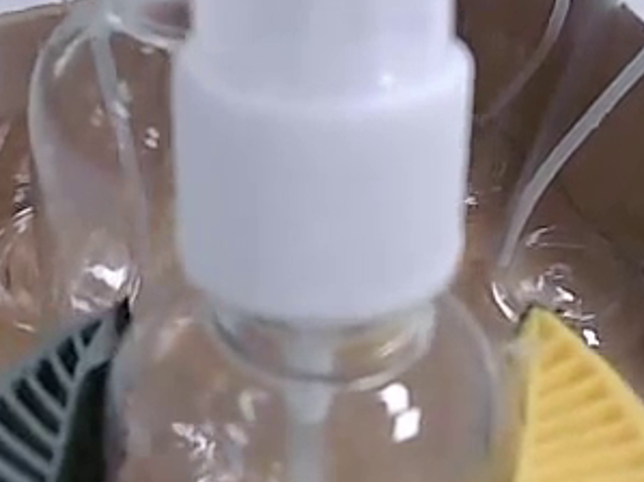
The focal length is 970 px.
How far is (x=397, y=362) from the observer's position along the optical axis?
0.096 meters

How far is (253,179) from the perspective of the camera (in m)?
0.080

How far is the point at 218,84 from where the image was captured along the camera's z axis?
0.254 feet

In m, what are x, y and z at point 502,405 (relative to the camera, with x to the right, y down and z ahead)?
(0.019, 0.018, 0.110)

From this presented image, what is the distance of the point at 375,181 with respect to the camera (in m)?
0.081

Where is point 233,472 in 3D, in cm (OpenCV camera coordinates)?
(-0.9, 2.2, 9.5)

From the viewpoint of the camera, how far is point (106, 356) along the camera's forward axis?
10.6 cm

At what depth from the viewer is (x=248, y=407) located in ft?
0.304

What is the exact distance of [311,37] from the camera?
74 mm

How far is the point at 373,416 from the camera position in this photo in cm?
9.6

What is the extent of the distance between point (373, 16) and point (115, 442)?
5.3 cm

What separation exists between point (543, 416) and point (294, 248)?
0.138ft

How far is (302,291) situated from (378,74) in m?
0.021

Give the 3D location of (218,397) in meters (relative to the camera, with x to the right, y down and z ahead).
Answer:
(-0.010, 0.015, 0.093)

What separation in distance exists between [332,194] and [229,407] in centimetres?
2.6

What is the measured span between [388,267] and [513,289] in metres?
0.169

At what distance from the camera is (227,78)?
0.077m
